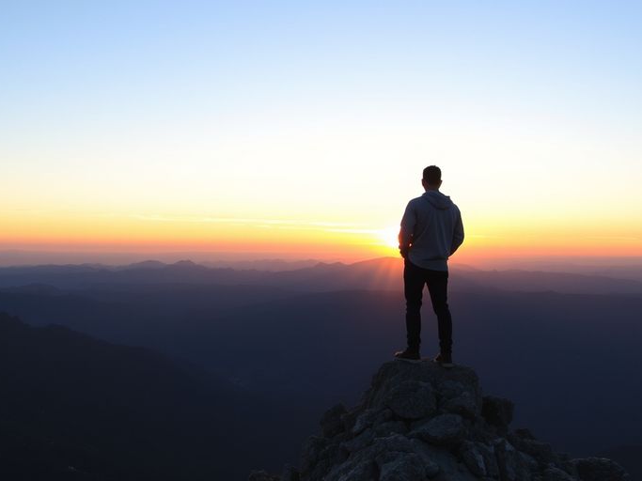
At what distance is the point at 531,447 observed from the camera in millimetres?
10890

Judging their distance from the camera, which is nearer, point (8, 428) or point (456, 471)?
point (456, 471)

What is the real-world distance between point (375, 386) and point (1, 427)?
270 feet

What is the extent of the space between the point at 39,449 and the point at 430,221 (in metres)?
80.4

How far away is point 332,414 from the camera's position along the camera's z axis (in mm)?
13550

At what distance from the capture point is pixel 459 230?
9926 millimetres

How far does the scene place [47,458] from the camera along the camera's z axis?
71.6 m

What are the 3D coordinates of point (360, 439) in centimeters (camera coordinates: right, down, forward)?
(70, 354, 1026)

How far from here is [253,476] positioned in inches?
537

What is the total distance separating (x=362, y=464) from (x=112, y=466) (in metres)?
77.7

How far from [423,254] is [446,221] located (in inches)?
26.1

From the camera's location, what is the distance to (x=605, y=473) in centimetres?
1080

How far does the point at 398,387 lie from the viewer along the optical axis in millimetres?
10356

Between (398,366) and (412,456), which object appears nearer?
(412,456)

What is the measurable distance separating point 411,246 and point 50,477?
2798 inches

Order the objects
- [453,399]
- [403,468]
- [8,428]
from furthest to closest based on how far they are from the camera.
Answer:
[8,428] > [453,399] > [403,468]

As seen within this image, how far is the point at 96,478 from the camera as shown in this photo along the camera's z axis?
227ft

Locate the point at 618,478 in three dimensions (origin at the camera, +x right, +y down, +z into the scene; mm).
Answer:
(5466, 4379, 10805)

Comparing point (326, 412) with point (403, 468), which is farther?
point (326, 412)

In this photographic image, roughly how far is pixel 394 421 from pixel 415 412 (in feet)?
1.39

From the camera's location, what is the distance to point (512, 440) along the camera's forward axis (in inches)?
434

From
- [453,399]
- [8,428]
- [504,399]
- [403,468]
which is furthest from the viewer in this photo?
[8,428]

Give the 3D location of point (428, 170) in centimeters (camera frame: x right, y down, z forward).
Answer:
(176, -115, 955)
